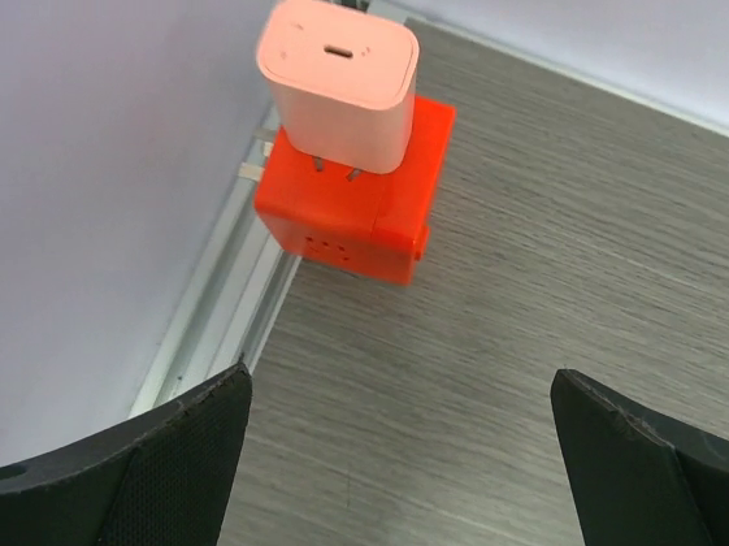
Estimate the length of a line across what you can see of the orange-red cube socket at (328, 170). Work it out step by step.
Actual size ≈ 5.9 cm
Edge pixels: (269, 156), (433, 196)
Size in the image = √((433 − 269)² + (196 − 156)²) = 169 px
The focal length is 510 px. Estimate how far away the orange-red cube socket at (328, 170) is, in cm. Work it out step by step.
Depth = focal length × actual size ÷ size in the image = 510 × 5.9 ÷ 169 = 17.8 cm
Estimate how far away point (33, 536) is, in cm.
6.1
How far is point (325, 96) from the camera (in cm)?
13.8
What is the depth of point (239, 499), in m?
0.217
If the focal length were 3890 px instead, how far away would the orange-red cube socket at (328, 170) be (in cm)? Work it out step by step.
Depth = focal length × actual size ÷ size in the image = 3890 × 5.9 ÷ 169 = 135.8 cm
